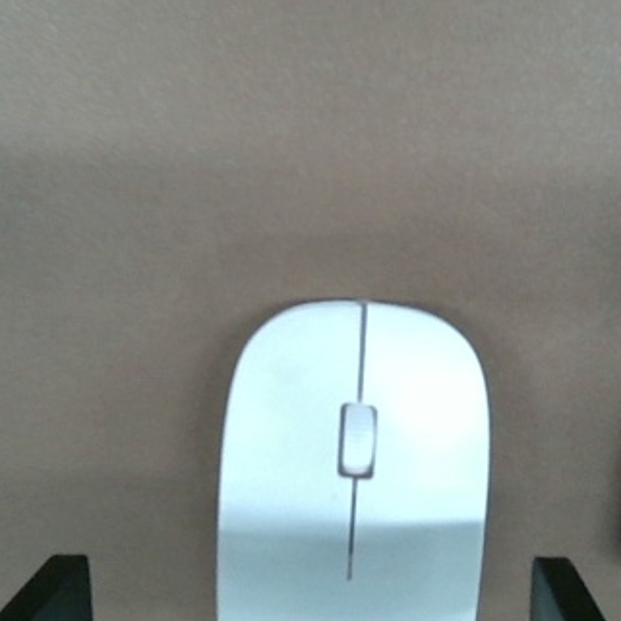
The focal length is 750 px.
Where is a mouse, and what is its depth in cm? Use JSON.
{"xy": [354, 465], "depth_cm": 15.4}
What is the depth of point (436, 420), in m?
0.153
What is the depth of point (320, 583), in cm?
16.0
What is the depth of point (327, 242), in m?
0.167
